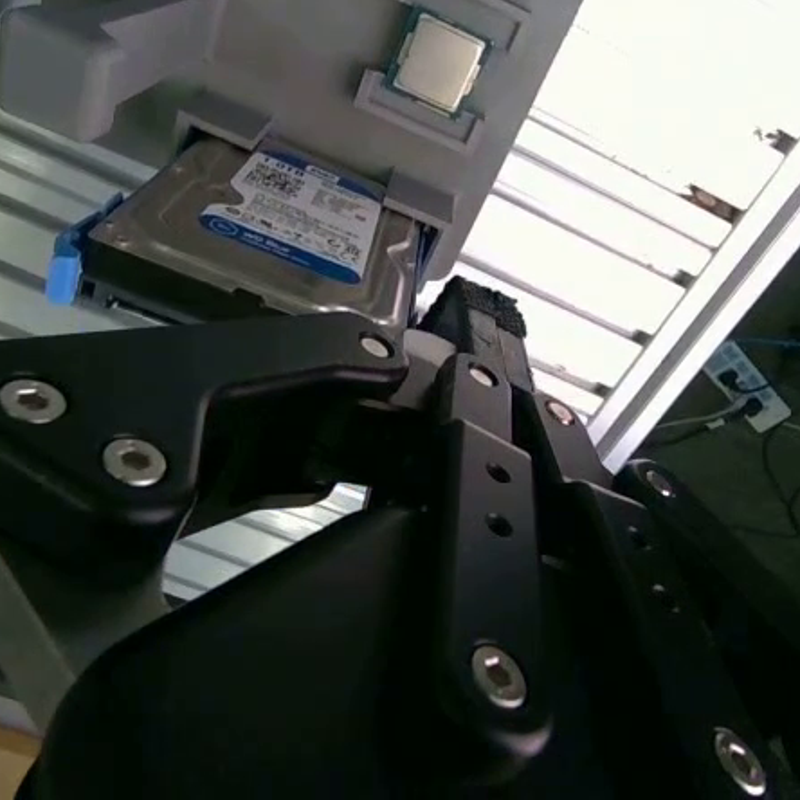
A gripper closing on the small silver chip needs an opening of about 0.033 m.
